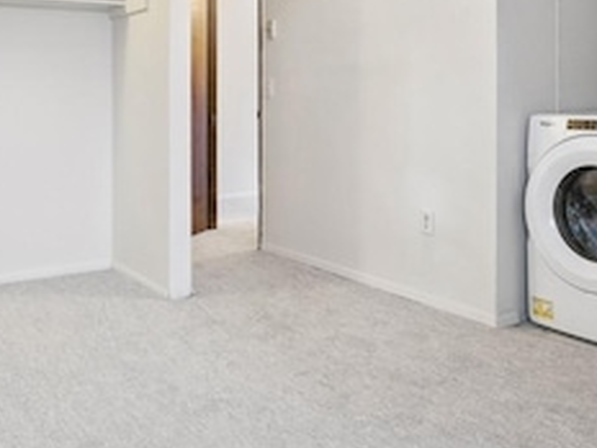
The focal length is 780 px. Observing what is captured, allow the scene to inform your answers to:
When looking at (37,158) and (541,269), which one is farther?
(37,158)

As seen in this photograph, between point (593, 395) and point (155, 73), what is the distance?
94.6 inches

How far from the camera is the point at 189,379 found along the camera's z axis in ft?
9.41

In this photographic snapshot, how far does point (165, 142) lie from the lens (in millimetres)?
3791

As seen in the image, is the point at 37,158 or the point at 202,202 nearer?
the point at 37,158

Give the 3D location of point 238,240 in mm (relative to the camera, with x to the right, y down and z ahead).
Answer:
(-418, 89, 5369)

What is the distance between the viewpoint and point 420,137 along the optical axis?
3763mm

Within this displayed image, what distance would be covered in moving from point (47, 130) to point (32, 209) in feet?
1.44

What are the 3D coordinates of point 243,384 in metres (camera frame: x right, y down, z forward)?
(-0.20, 0.54, 2.82)

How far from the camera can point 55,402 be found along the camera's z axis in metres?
2.66

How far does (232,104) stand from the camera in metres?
7.10

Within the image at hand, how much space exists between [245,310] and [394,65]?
139 cm

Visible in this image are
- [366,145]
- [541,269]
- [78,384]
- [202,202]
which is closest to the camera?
[78,384]

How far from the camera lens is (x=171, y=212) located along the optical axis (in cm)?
383

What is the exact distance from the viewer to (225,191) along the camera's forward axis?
711 centimetres

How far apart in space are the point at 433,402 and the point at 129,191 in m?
2.19

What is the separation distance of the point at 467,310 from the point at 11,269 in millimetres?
2365

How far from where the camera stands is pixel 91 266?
4.45 meters

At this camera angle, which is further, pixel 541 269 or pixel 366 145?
pixel 366 145

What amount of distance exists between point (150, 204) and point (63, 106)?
2.61ft

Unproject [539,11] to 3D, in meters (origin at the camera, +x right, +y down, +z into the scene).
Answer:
(1.06, -0.95, 3.38)

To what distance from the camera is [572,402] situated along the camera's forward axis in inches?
107

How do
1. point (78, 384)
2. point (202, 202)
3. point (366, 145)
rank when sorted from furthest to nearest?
1. point (202, 202)
2. point (366, 145)
3. point (78, 384)
